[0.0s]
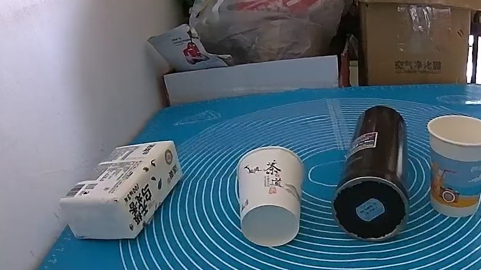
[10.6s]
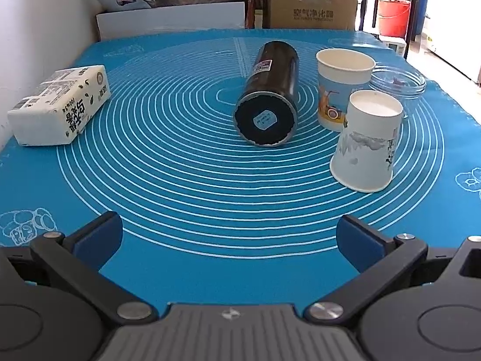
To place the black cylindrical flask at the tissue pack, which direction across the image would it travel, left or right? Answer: left
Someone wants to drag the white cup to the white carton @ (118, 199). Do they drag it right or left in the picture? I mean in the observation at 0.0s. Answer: left
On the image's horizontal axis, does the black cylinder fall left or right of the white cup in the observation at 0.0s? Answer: right
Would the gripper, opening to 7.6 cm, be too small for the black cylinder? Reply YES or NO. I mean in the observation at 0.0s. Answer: NO
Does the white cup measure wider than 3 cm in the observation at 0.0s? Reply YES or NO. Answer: YES
